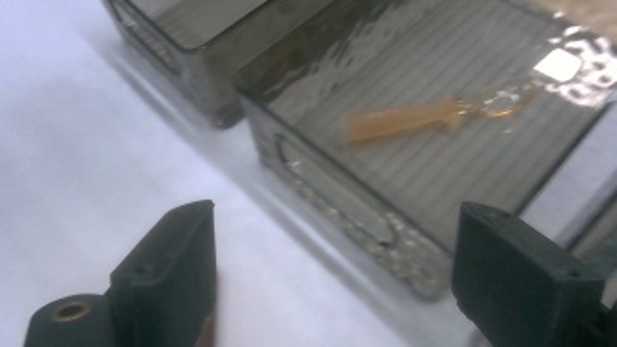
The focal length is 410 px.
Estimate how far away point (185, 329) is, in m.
0.076
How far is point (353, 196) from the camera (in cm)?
19.6
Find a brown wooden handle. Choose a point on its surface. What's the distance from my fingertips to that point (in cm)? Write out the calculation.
Where the fingertips would meet: pixel (329, 223), depth ≈ 11.2 cm
Brown wooden handle: pixel (373, 124), depth ≈ 26.6 cm
Forward = object depth − fingertip depth = 26.6 − 11.2 = 15.4 cm
Right of the fingertips ≈ 4.1 cm
Down from the fingertips ≈ -5.6 cm
Straight-line distance = √(forward² + right² + down²) = √(15.4² + 4.1² + (-5.6)²) = 16.9 cm
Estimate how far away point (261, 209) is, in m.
0.265
